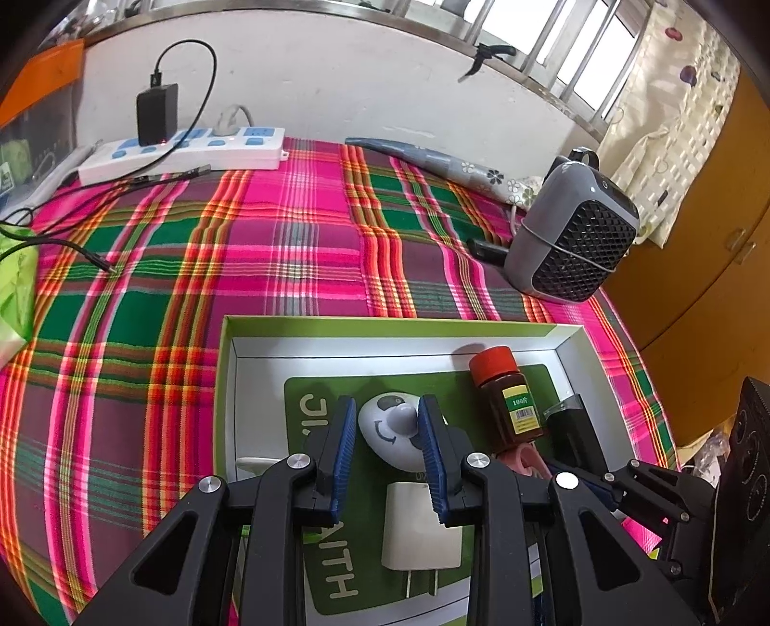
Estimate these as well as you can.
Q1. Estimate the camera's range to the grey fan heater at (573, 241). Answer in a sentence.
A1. The distance from the camera to the grey fan heater at (573, 241) is 19.4 centimeters.

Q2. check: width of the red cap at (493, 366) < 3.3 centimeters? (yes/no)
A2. Yes

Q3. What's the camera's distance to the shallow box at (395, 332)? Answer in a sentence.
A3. In this image, the depth of the shallow box at (395, 332) is roughly 14.7 centimeters.

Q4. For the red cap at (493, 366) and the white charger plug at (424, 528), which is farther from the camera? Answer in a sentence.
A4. Of the pair the red cap at (493, 366) and the white charger plug at (424, 528), the one farther out is the red cap.

